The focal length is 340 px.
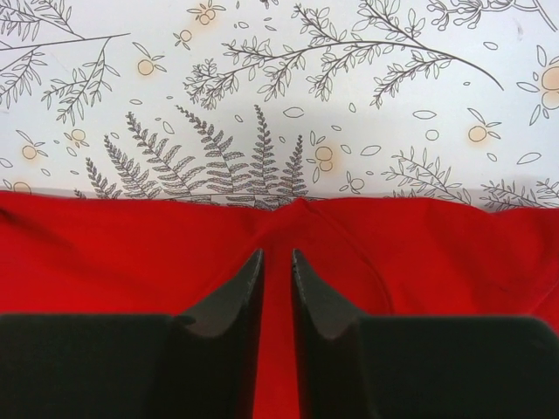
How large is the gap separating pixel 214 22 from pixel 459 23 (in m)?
0.121

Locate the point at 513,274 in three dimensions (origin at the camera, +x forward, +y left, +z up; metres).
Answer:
(0.167, -0.115, -0.030)

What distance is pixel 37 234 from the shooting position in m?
0.196

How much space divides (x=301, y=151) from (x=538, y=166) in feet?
0.399

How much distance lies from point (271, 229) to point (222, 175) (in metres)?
0.042

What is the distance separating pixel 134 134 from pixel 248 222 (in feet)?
0.265

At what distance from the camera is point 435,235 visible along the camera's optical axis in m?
0.175

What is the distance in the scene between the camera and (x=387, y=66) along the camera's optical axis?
17.1cm

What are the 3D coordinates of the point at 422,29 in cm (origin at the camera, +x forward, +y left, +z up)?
(16.6, -6.9, 9.0)

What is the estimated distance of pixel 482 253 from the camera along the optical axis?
0.559 feet

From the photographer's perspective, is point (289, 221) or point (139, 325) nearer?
point (139, 325)

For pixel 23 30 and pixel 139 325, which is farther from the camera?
pixel 23 30

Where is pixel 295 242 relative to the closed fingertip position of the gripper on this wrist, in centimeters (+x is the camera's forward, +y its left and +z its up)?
(3.2, -1.0, 0.4)

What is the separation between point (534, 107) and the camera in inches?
6.63

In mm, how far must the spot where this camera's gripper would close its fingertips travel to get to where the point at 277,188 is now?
52

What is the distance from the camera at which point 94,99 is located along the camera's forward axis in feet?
0.619

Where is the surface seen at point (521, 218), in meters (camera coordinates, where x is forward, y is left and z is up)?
(0.166, -0.119, -0.003)

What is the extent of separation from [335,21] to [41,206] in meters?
0.192

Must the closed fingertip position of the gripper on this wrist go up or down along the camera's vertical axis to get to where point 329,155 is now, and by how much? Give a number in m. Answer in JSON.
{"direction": "up", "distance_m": 0.050}

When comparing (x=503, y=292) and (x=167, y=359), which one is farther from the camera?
(x=503, y=292)

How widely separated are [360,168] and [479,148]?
0.201 feet

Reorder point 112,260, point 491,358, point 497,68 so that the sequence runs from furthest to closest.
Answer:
1. point 112,260
2. point 497,68
3. point 491,358

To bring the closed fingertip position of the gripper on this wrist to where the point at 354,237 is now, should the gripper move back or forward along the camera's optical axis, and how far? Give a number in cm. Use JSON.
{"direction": "forward", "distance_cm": 2.9}

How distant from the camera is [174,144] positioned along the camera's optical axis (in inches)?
7.48

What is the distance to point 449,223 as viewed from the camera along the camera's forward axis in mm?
173

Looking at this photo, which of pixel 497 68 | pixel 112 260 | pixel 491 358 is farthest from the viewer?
pixel 112 260

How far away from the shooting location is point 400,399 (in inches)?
1.15
